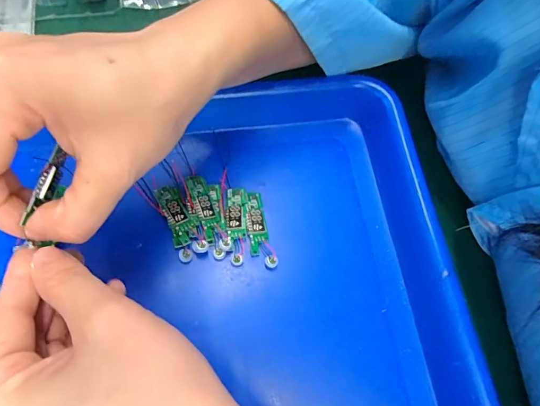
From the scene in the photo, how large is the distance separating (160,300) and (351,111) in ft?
0.601

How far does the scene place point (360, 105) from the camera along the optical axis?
0.276 metres

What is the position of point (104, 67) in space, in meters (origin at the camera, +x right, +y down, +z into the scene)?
(-0.064, -0.051, 0.144)

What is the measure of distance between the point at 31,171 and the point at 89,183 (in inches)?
1.75

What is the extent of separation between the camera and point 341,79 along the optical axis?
0.891ft

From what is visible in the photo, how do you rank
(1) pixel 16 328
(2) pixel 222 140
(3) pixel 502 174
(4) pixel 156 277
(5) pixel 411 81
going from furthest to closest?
(5) pixel 411 81
(2) pixel 222 140
(4) pixel 156 277
(3) pixel 502 174
(1) pixel 16 328

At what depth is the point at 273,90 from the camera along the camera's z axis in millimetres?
265

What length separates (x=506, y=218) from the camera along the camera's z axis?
8.16 inches

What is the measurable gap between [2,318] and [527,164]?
23.7 centimetres

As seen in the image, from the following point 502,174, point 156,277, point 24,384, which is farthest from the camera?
point 156,277

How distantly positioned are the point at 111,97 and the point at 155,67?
0.99 inches

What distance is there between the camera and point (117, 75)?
0.147 metres

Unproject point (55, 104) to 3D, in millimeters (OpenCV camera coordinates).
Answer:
(-78, -35, 135)

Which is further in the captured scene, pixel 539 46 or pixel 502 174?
pixel 502 174

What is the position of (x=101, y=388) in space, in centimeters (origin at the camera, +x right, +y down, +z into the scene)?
(-5.1, 5.6, 10.9)

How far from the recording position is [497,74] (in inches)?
7.85

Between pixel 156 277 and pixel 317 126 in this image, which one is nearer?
pixel 156 277

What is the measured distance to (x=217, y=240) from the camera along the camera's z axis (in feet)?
0.760

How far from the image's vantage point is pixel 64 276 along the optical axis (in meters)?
0.140

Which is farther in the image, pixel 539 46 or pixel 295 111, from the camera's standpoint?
pixel 295 111

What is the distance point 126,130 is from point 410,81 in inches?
9.13

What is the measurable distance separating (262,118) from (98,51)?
5.60 inches

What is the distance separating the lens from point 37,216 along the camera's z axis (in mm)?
152
